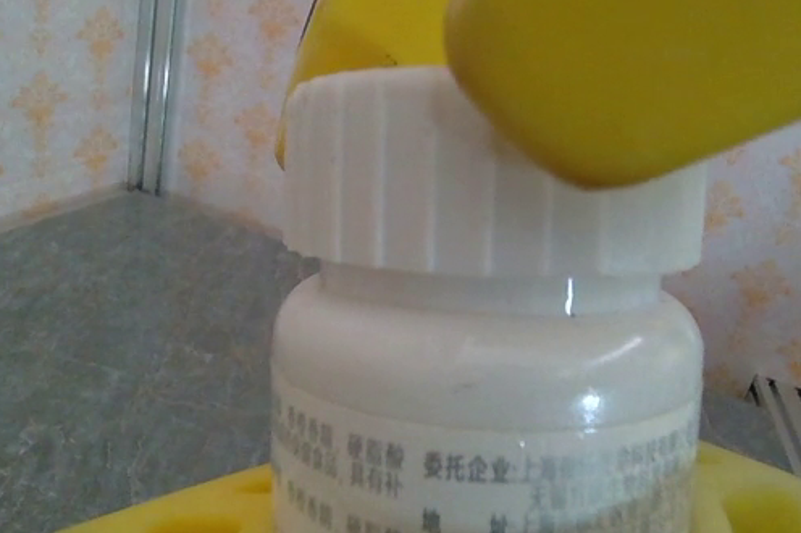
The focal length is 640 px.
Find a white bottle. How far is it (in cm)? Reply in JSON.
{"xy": [488, 362], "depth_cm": 5.0}
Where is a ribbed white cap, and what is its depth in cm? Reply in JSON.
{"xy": [401, 181], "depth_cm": 5.0}
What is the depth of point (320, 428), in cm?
5.4
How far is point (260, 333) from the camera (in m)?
0.510
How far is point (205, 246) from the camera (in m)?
0.625
